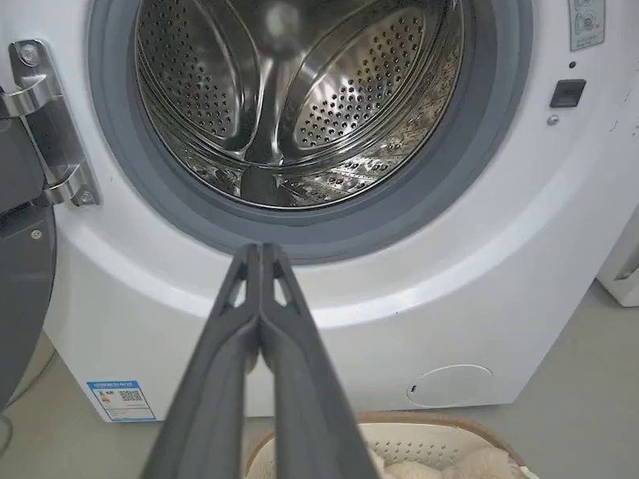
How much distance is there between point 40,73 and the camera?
0.845 feet

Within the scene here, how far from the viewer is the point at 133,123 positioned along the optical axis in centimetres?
29.8

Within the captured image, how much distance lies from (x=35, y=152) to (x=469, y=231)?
394 millimetres

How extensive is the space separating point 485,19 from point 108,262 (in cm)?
38.4

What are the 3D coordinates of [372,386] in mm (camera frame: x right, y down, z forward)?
(69, 196, 535)

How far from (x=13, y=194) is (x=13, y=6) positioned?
0.428ft

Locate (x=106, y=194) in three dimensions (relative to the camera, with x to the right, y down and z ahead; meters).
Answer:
(-0.195, -0.042, 0.333)

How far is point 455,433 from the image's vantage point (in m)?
0.457

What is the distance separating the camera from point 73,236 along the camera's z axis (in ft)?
1.111

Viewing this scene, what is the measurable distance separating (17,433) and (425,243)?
0.675m

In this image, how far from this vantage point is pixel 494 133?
340 mm

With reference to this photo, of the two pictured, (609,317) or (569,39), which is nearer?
(569,39)

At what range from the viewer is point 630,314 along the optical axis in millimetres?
782

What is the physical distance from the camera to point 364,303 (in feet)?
1.479

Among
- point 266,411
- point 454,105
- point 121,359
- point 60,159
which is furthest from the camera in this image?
point 266,411

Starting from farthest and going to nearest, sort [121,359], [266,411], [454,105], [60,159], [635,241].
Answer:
1. [635,241]
2. [266,411]
3. [121,359]
4. [454,105]
5. [60,159]

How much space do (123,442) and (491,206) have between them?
0.595m

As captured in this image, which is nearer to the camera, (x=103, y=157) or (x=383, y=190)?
(x=103, y=157)

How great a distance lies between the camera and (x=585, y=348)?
2.377 ft

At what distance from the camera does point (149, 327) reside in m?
0.419

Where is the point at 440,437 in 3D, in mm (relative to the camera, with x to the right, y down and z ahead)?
(136, 226, 463)

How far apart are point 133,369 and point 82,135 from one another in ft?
1.001

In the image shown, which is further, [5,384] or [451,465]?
[451,465]
